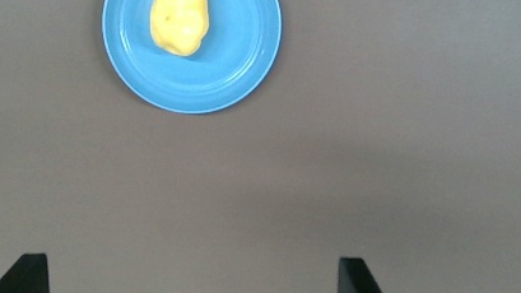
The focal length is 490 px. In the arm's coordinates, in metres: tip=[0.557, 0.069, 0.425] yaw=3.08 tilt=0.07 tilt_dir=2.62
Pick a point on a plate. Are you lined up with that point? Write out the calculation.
Plate: at (208, 80)
Where the gripper would land: (195, 89)
Gap right in the picture ≈ 0.014 m
Gap up in the picture ≈ 0.009 m
Picture right, in the arm's axes = (cos(yaw), sin(yaw)) = (cos(3.08), sin(3.08)) = (-0.998, 0.062)
Picture up, in the arm's axes = (-sin(yaw), cos(yaw)) = (-0.062, -0.998)
Move = gap right × picture right + gap up × picture up = 0.014 × (-0.998, 0.062) + 0.009 × (-0.062, -0.998) = (-0.015, -0.008) m
Goal = tip + move = (0.557, 0.069) + (-0.015, -0.008) = (0.542, 0.061) m
Distance to move = √((-0.015)² + (-0.008)²) = 0.017 m
Lined up (within 0.02 m)? 0.017 < 0.02, so yes
